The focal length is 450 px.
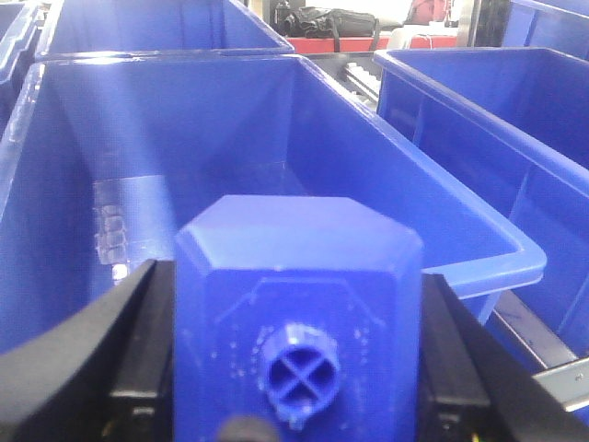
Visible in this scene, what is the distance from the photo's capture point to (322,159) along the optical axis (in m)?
0.590

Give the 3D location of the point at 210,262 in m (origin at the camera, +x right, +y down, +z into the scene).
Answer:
(-0.012, 0.010, 0.072)

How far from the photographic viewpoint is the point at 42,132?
46.2 centimetres

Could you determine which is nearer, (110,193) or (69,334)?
(69,334)

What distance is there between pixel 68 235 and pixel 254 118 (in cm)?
30.3

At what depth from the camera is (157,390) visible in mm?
75

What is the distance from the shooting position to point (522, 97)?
818 millimetres

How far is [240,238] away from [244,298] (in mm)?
12

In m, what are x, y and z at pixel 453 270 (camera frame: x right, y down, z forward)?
(0.110, 0.045, 0.297)

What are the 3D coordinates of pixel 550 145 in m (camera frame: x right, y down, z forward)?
(0.466, -0.096, 0.803)

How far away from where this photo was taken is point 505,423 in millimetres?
64

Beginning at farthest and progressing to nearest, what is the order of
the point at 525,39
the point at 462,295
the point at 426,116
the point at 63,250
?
the point at 525,39 → the point at 426,116 → the point at 63,250 → the point at 462,295

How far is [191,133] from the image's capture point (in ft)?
2.150

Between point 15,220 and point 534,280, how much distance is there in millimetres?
362

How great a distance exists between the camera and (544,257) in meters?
0.308

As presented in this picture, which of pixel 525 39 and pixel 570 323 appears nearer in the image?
pixel 570 323

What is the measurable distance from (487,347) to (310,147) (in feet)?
1.800

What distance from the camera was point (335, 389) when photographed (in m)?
0.072

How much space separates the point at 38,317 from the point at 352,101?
1.206ft

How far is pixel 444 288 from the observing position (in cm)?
10.5

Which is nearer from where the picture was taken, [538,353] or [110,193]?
[538,353]

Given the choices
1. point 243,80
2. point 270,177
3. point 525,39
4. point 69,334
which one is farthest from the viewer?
point 525,39
